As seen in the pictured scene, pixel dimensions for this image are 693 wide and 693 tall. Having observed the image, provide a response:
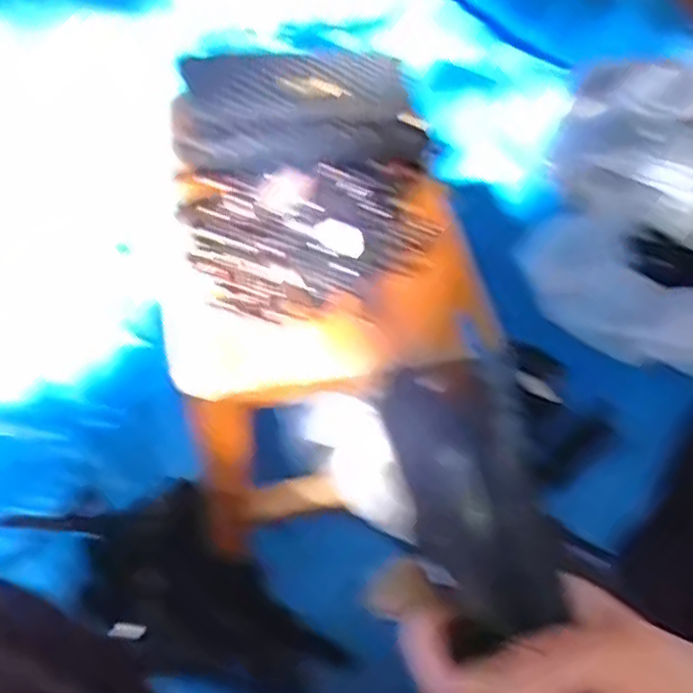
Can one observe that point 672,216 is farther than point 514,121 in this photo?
No

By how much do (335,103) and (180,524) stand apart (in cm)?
48.3

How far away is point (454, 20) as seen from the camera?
57.10 inches

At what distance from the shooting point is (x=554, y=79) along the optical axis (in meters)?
1.427

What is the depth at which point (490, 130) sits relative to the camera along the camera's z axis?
4.377 ft

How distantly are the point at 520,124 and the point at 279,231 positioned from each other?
89.1 centimetres

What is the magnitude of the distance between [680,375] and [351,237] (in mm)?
540

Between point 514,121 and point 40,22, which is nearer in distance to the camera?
point 514,121

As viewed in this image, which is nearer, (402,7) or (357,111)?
(357,111)

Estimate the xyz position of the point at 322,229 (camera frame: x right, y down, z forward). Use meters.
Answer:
(-0.019, -0.092, 0.561)

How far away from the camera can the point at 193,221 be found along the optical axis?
55.3cm

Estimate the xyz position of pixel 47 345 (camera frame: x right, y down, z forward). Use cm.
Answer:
(-39.9, -0.2, 95.2)

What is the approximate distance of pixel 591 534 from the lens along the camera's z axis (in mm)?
875

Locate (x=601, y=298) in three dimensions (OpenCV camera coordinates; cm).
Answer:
(33.2, -6.3, 92.9)

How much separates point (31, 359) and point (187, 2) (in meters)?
1.155

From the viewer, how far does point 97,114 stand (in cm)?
122.3

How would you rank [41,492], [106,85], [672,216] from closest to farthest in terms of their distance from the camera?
[41,492] → [672,216] → [106,85]

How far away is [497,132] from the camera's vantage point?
1323mm

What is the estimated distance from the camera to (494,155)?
4.432ft

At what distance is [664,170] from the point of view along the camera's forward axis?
41.65 inches

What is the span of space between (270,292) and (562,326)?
0.584 meters

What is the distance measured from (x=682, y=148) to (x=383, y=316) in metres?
0.735

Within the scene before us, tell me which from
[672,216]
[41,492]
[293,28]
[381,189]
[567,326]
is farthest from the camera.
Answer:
[293,28]
